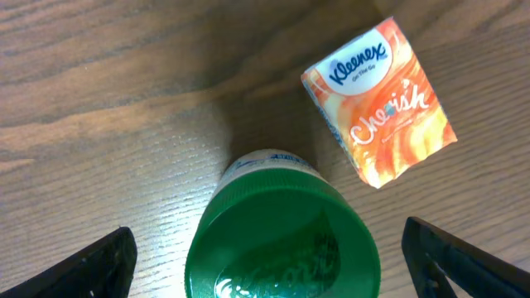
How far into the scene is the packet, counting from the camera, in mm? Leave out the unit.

133

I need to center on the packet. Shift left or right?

right

